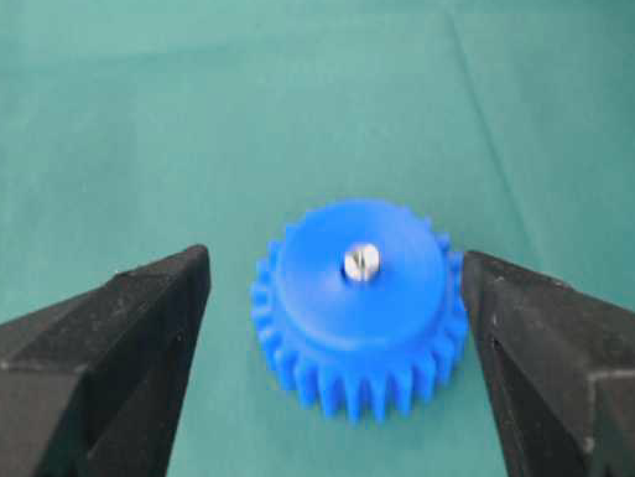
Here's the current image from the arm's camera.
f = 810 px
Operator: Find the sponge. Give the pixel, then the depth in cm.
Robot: I don't see a sponge.
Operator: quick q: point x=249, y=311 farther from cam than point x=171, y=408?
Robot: yes
